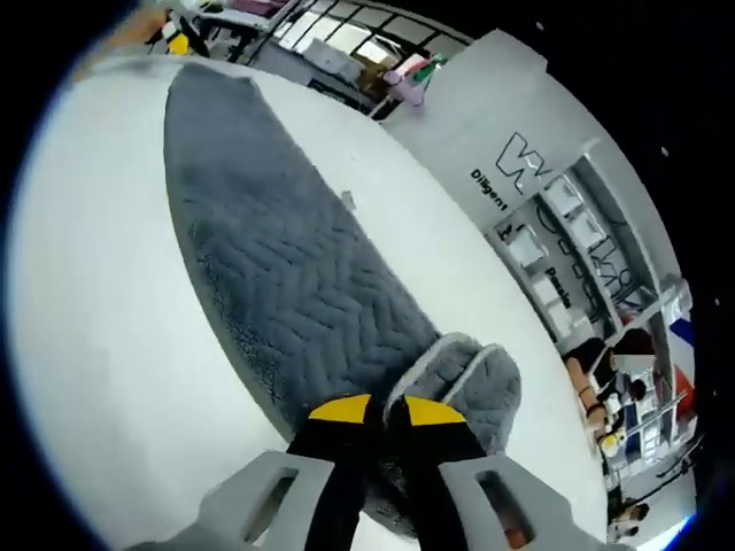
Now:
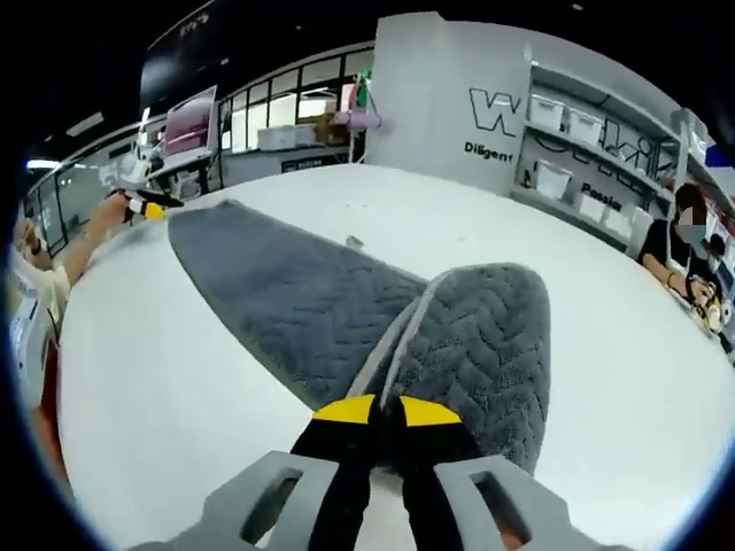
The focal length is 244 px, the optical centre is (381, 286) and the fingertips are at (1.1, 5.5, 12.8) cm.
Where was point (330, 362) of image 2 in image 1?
[285, 332]
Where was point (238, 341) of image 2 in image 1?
[178, 245]
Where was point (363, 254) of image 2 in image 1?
[354, 218]
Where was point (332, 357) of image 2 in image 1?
[288, 327]
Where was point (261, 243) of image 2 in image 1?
[256, 144]
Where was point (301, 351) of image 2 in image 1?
[254, 302]
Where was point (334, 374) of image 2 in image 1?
[288, 350]
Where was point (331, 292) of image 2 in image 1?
[307, 242]
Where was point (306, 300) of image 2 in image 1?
[274, 236]
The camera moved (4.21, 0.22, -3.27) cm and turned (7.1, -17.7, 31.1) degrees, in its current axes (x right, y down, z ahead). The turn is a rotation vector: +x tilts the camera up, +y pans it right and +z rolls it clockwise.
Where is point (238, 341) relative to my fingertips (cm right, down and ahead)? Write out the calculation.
In image 1: (178, 245)
Lens distortion: too large to triangulate
Depth by eye ≈ 17.3 cm
Right of the camera ≈ -11.9 cm
Down from the camera ≈ 4.6 cm
From the fingertips = (right, down, depth) − fingertips = (-11.9, 4.6, 17.3) − (1.1, 5.5, 12.8) = (-13.0, -0.9, 4.5) cm
Between the fingers? no
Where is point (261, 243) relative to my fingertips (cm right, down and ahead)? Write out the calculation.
In image 1: (256, 144)
Lens distortion: too large to triangulate
Depth by eye ≈ 29.1 cm
Right of the camera ≈ -15.9 cm
Down from the camera ≈ -5.7 cm
From the fingertips = (right, down, depth) − fingertips = (-15.9, -5.7, 29.1) − (1.1, 5.5, 12.8) = (-17.0, -11.2, 16.3) cm
Between the fingers? no
